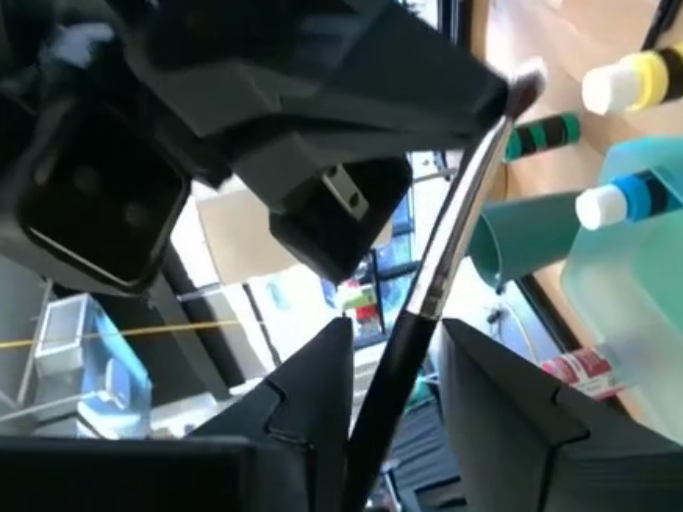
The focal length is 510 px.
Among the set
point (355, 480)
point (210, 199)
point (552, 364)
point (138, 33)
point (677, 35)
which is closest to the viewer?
point (355, 480)

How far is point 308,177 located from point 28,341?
3990mm

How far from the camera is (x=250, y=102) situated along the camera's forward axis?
0.12 m

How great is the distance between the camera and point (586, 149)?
1.623 ft

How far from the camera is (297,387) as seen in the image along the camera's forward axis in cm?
7.3

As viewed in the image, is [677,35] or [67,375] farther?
[67,375]

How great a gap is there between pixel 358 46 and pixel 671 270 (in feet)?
1.39

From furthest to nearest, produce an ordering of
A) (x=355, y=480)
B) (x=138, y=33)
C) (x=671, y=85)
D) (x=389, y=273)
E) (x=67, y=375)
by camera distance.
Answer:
(x=67, y=375) > (x=389, y=273) > (x=671, y=85) > (x=138, y=33) > (x=355, y=480)

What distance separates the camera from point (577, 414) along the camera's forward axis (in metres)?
0.06

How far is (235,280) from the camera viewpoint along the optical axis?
2.287 ft

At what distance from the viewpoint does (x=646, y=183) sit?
0.33 meters

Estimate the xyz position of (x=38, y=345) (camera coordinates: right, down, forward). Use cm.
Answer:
(-204.9, 60.8, 342.5)

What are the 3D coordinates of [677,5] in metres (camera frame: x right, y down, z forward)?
(0.235, -0.175, 0.346)

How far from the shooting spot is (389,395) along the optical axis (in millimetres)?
92

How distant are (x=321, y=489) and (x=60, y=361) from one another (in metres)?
3.90

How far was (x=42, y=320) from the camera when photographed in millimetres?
3576

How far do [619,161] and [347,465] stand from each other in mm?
341

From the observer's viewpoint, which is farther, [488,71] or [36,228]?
[36,228]

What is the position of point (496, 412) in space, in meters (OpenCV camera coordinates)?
(0.022, 0.022, 0.072)

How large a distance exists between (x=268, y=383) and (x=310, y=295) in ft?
15.34

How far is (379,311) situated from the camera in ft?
9.38

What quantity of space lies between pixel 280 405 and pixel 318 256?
13.4 centimetres

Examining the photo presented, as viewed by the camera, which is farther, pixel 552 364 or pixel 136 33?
pixel 552 364
